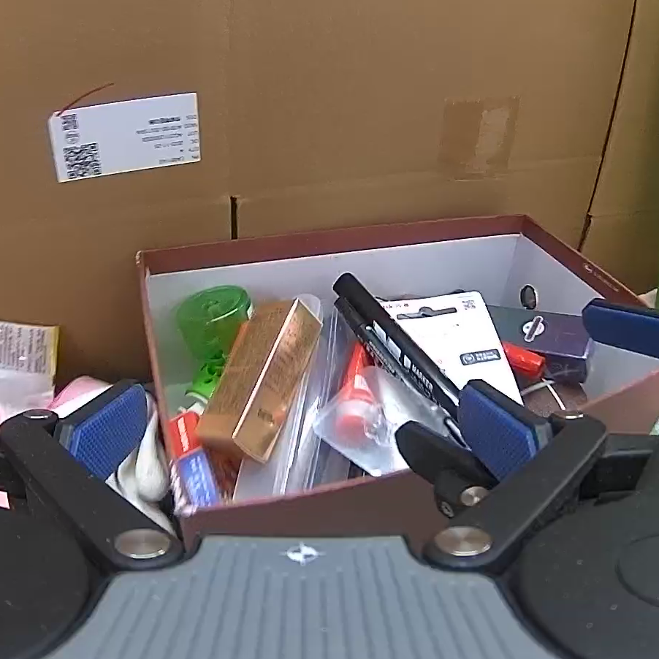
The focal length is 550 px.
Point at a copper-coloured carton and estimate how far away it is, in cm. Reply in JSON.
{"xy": [261, 380], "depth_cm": 24.3}
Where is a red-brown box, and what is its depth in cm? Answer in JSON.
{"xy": [302, 511], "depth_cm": 17.7}
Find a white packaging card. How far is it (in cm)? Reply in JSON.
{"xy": [455, 336], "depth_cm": 30.3}
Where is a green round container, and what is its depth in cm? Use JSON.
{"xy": [212, 314], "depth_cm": 30.8}
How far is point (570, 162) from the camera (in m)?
0.414
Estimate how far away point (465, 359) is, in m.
0.290
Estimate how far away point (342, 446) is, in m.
0.244
